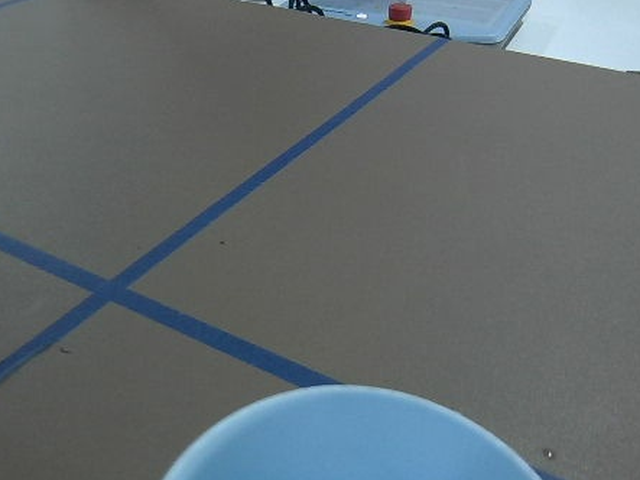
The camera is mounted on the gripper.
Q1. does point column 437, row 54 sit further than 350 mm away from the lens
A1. Yes.

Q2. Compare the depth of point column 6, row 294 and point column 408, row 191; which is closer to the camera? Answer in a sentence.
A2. Looking at point column 6, row 294 and point column 408, row 191, what sits nearer the lens is point column 6, row 294.

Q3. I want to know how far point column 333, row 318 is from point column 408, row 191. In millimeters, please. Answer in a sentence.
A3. The 3D distance between point column 333, row 318 and point column 408, row 191 comes to 116 mm.

